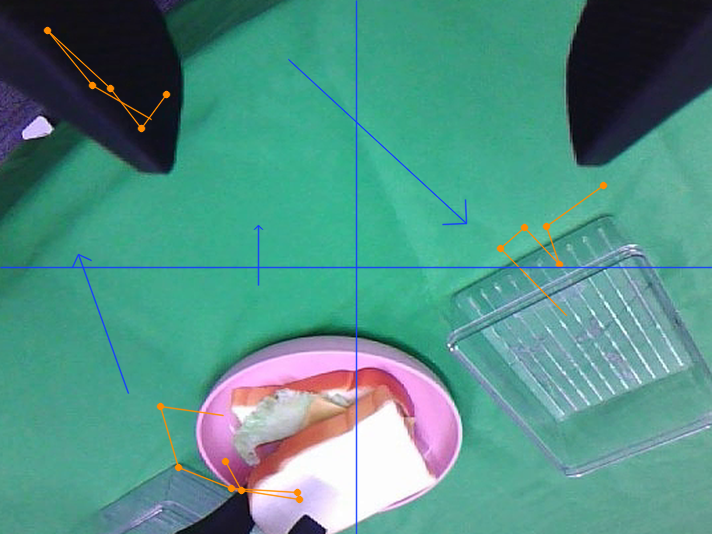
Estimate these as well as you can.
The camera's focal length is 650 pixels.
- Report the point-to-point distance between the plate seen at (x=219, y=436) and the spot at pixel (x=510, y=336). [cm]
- 24.5 cm
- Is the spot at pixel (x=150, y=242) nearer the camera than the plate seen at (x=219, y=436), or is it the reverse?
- The spot at pixel (x=150, y=242)
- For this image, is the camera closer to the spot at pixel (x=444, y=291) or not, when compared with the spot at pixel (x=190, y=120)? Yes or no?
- No
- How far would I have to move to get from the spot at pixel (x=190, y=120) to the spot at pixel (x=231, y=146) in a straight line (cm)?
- 2.7 cm
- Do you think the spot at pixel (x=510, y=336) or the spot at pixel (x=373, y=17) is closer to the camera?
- The spot at pixel (x=373, y=17)
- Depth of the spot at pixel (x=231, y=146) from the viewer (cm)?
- 39.7 cm
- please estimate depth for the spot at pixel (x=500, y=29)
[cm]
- 35.3 cm
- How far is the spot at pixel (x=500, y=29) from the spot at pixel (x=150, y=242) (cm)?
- 25.4 cm
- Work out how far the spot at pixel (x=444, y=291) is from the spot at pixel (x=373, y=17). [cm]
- 19.2 cm
